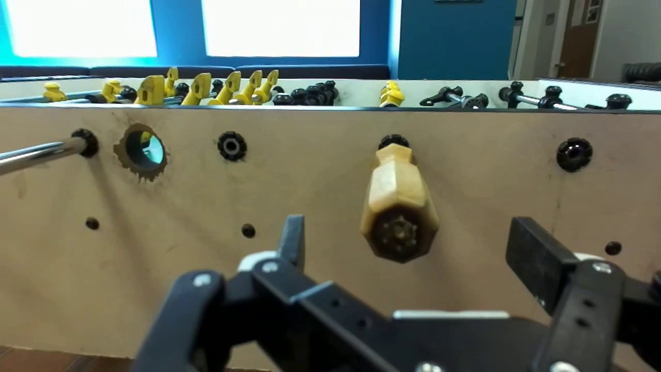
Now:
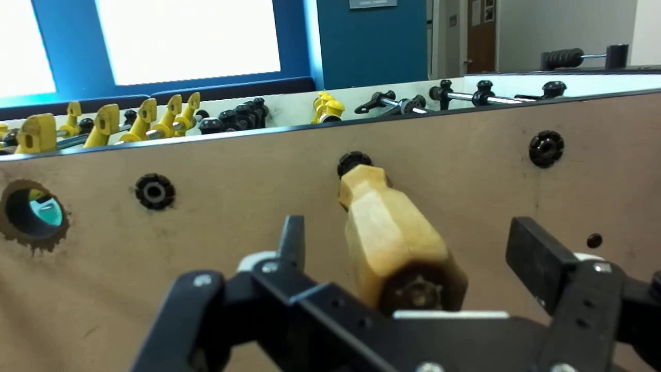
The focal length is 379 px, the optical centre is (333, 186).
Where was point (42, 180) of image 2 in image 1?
[153, 125]
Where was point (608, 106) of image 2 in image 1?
[644, 122]
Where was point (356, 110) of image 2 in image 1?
[421, 102]
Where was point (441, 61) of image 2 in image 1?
[528, 62]
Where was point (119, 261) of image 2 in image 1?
[198, 197]
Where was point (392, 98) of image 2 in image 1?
[459, 94]
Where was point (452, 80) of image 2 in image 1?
[524, 83]
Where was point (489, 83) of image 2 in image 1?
[558, 90]
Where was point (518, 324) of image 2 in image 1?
on the gripper
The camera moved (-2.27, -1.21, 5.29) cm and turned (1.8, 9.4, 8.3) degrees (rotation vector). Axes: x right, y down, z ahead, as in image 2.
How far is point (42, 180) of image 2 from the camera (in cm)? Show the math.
In image 1: (153, 125)
Lens distortion: small
With the camera's turn undone = (153, 125) rotated by (-1.8, -9.4, -8.3) degrees = (64, 166)
Shift in x = 64 - 42 = 22 px
Pixels from centre = 64 - 333 = -269 px
Depth = (focal length · move right - pixels from centre · move ahead) / shift = (379 · (-2.27) - (-269) · 5.29) / 22 = (-860.33 - (-1423.01)) / 22 = 562.68 / 22 = 25.6 cm
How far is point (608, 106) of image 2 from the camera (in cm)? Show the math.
In image 1: (644, 122)
Lens distortion: small
With the camera's turn undone = (644, 122) rotated by (-1.8, -9.4, -8.3) degrees = (541, 105)
Shift in x = 541 - 608 = -67 px
Pixels from centre = 541 - 333 = 208 px
Depth = (focal length · move right - pixels from centre · move ahead) / shift = (379 · (-2.27) - 208 · 5.29) / (-67) = (-860.33 - 1100.32) / (-67) = -1960.65 / (-67) = 29.3 cm
